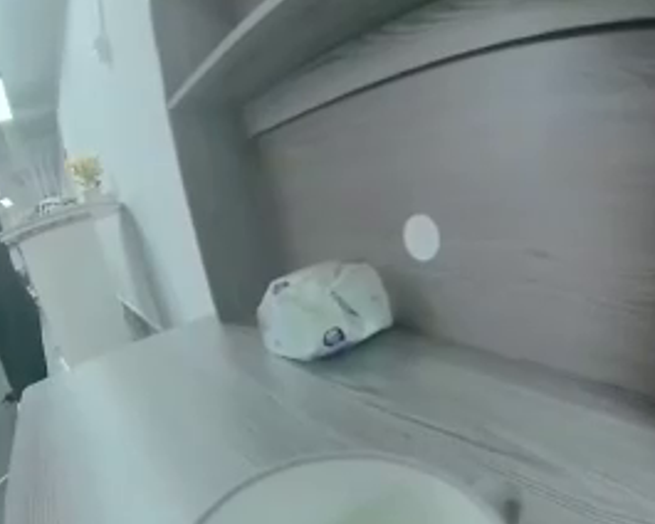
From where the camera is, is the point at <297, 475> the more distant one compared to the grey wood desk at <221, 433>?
Nope

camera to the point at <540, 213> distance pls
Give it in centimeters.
Around 30.2cm

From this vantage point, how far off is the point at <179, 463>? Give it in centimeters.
Around 25.8cm

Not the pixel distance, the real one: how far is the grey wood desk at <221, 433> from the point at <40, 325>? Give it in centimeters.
Around 151.7cm

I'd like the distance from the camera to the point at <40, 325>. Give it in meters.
Around 1.340m

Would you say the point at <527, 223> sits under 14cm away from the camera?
Nope

